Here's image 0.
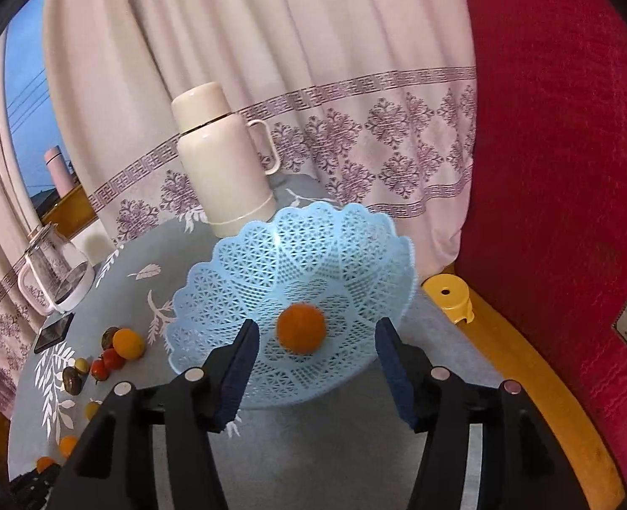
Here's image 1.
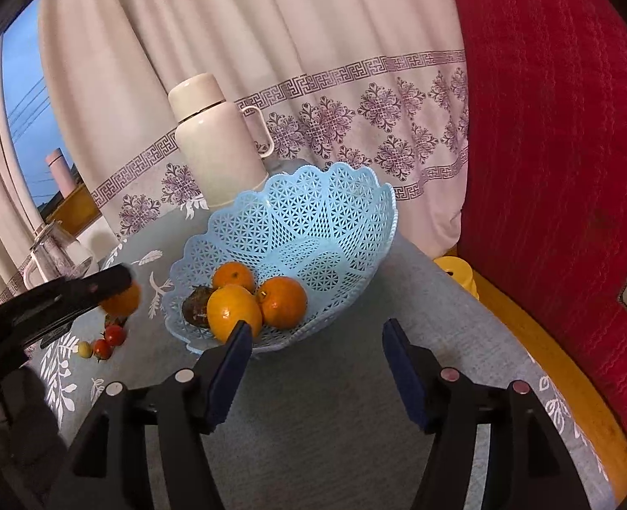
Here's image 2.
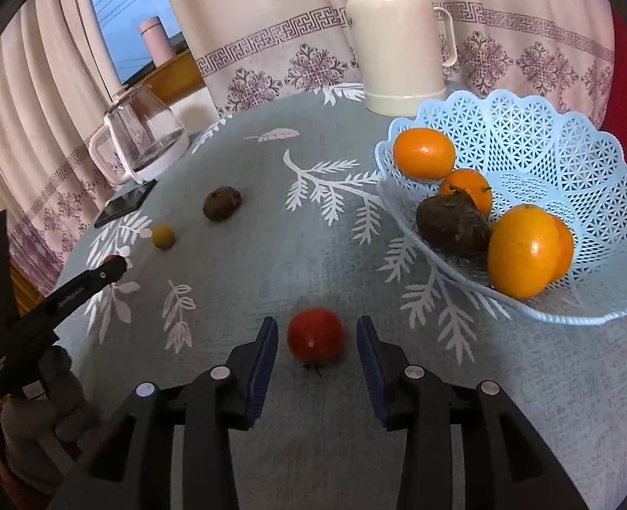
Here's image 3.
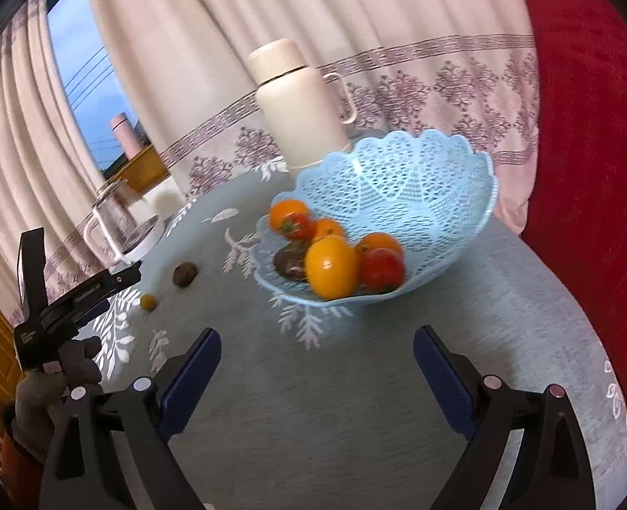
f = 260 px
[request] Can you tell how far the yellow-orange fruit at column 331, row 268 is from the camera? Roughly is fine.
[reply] 0.16 m
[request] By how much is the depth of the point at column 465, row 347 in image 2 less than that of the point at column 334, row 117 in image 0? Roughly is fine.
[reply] 0.53 m
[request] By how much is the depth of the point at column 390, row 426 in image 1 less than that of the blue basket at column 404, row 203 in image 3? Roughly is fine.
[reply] 0.14 m
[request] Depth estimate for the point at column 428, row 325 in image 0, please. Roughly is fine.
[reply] 0.19 m
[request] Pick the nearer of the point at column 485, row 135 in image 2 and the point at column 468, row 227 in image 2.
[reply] The point at column 468, row 227 in image 2
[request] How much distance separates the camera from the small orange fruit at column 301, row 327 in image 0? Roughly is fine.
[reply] 0.19 m
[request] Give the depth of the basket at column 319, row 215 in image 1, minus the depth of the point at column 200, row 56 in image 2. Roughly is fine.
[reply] -0.12 m
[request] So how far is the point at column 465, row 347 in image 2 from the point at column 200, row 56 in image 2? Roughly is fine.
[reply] 0.65 m
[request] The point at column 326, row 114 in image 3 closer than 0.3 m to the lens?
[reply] No
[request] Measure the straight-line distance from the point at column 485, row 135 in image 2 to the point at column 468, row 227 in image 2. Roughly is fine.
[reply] 0.14 m
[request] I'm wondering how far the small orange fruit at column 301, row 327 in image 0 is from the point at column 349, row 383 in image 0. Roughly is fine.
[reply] 0.05 m
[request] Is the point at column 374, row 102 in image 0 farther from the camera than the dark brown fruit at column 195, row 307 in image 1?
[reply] Yes
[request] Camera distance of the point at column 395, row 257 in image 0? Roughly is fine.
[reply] 0.20 m
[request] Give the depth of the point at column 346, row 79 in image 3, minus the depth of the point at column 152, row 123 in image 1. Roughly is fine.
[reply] 0.08 m
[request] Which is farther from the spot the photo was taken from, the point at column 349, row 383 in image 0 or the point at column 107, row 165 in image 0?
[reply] The point at column 107, row 165 in image 0
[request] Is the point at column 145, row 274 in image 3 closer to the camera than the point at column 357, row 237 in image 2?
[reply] No
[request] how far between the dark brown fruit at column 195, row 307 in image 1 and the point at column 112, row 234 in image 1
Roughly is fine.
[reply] 0.67 m
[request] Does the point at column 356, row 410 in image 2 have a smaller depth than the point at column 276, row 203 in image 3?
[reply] Yes
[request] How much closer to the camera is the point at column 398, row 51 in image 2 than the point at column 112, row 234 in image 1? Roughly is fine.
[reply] 0.37 m
